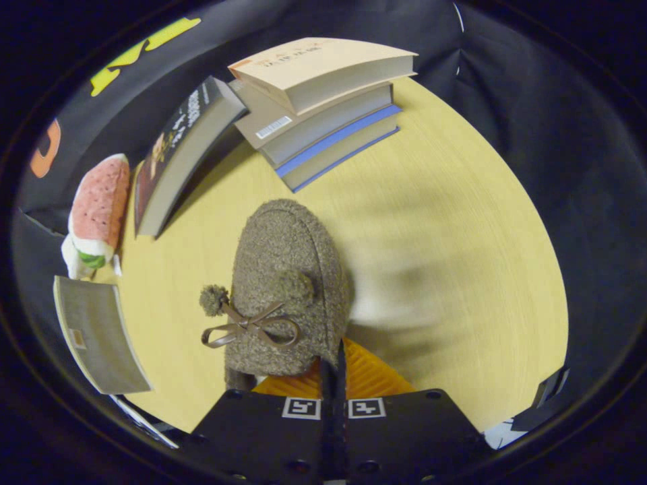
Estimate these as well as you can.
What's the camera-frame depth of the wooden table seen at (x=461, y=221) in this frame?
7.1 inches.
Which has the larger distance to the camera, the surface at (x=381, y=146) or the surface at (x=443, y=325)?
The surface at (x=381, y=146).
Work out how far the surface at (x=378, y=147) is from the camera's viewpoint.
8.9 inches.
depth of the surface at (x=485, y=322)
5.6 inches.
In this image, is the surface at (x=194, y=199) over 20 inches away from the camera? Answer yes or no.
No.
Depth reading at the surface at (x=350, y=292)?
7.3 inches.
